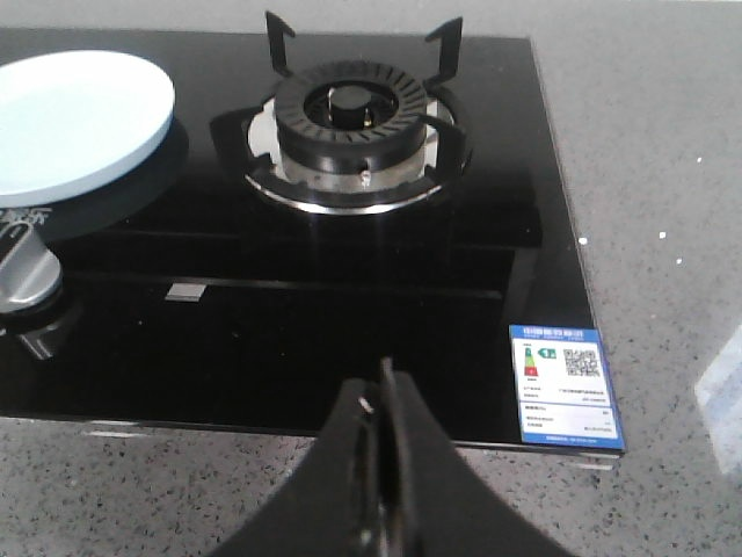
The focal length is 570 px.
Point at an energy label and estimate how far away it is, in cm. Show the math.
Pixel: (561, 383)
Endpoints: (516, 394), (610, 383)
Size in pixels = sqrt((610 - 516)^2 + (394 - 383)^2) = 95 px
Actual size: about 4.6 cm
Depth = focal length * actual size / size in pixels = 570 * 4.6 / 95 = 27.6 cm
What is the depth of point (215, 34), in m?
0.55
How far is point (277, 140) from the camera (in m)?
0.41
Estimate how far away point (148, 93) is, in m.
0.45
